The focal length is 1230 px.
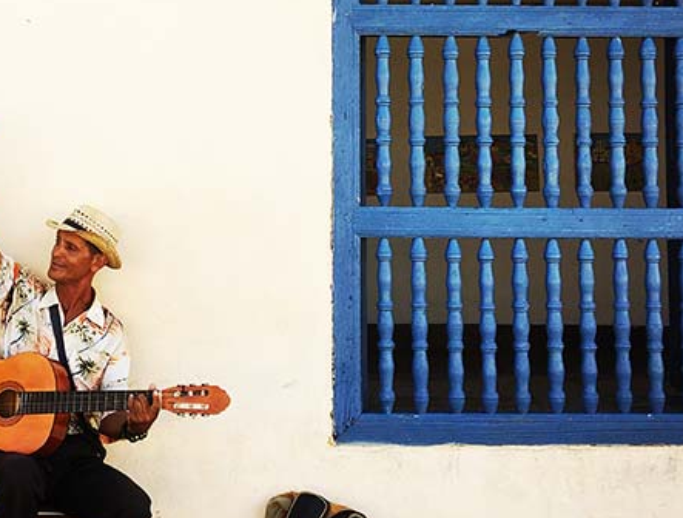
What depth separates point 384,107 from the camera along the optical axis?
440cm

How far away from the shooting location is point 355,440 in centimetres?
441

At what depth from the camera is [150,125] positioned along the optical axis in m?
4.29

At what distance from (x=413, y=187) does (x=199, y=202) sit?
76cm

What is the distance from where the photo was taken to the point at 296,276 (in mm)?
4377

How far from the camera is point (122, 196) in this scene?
4.28 meters

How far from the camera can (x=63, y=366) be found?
3986mm

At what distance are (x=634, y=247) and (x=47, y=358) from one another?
709 centimetres

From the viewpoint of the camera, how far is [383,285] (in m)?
4.43

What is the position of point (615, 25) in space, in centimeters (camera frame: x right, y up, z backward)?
(98, 84, -450)

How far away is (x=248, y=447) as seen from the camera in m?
4.36

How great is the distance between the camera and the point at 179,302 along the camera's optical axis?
170 inches

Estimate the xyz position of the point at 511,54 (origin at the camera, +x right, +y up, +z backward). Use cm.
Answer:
(61, 73, -448)

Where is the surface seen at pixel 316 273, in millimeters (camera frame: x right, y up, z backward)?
(-89, -51, -4388)

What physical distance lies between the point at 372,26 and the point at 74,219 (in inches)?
50.4

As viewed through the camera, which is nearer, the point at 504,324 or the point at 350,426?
the point at 350,426

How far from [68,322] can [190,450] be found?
2.17ft

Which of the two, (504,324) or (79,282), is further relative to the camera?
(504,324)

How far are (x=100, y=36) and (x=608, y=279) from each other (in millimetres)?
6205

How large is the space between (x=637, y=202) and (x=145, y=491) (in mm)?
5872

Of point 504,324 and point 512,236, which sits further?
point 504,324
